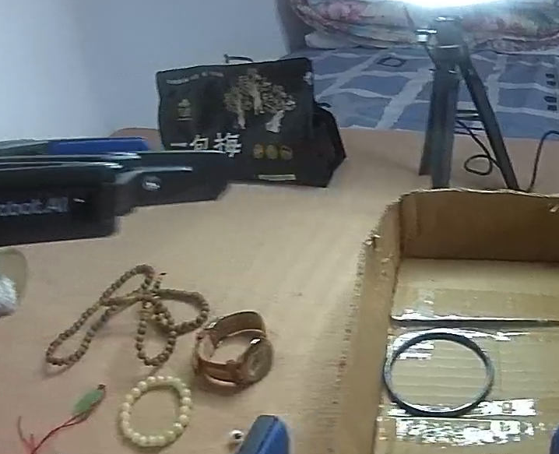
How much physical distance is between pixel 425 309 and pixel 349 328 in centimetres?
10.2

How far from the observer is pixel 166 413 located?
1.038 ft

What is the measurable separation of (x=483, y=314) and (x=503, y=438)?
105 millimetres

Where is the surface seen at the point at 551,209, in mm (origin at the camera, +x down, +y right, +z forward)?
(-18, 210, 331)

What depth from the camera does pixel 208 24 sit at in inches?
39.85

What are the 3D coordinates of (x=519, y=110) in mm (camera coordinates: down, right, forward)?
(-205, 381, 703)

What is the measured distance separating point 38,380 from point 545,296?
1.425ft

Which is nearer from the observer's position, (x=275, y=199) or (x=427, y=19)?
(x=427, y=19)

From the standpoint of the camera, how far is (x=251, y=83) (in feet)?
1.737

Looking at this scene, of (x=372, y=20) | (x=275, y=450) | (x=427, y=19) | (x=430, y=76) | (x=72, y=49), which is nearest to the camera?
(x=275, y=450)

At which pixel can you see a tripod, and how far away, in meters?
[446,65], 0.398 meters

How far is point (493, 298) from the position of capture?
0.326 metres

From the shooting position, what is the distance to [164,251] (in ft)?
1.633

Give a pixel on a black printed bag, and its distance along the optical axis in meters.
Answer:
(246, 122), 0.560 meters

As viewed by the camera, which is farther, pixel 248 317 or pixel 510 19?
pixel 510 19

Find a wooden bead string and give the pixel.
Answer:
(137,317)

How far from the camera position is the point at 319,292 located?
0.389 meters

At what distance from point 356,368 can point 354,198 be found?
0.937 ft

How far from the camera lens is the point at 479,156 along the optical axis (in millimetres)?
538

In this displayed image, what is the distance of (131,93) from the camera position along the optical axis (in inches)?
34.14

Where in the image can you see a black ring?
(438, 375)
